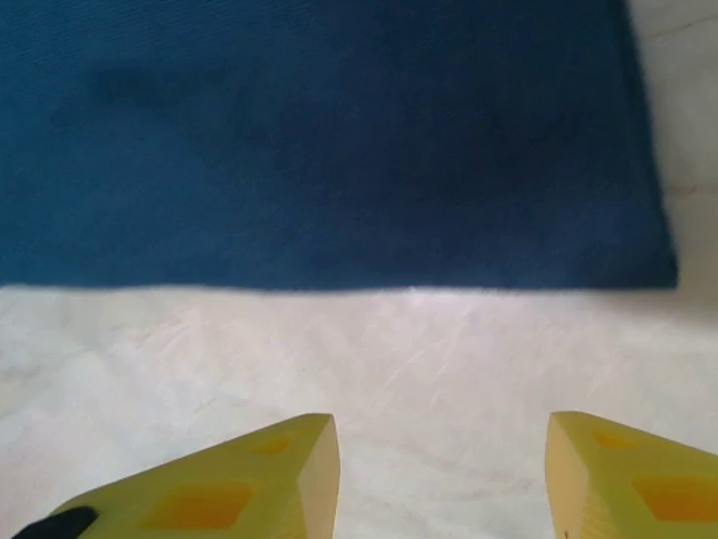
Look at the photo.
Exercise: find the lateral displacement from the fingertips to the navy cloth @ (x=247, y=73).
35 millimetres to the left.

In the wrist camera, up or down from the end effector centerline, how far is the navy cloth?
Jog 49 millimetres up.

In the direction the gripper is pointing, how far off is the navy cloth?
That'd be 40 millimetres.

